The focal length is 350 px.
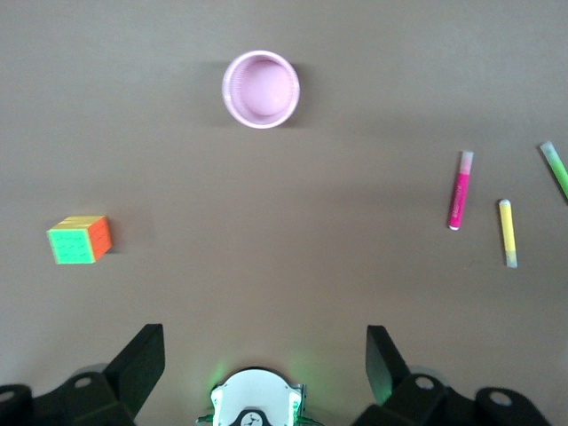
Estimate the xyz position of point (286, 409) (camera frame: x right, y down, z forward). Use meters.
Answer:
(-0.001, 0.382, 0.678)

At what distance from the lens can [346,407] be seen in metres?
0.736

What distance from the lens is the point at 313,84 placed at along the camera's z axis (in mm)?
498

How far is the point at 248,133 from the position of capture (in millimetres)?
524

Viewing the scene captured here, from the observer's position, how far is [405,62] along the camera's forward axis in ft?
1.594

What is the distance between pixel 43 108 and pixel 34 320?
1.335 feet

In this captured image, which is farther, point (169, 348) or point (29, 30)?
point (169, 348)

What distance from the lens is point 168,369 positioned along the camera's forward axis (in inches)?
27.54

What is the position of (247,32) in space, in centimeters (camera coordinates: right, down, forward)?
(-5.4, -25.5, 47.3)

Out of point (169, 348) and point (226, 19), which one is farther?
point (169, 348)

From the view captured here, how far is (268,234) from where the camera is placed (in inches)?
23.08

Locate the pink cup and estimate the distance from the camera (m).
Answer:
(260, 90), 0.499 m

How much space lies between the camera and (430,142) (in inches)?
20.78

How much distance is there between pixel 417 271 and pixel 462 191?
15.9cm

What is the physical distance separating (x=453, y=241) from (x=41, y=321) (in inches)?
30.68

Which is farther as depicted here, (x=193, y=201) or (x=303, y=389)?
(x=303, y=389)

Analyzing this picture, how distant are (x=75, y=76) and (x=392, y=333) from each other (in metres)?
0.687

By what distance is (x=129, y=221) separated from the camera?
1.899 feet
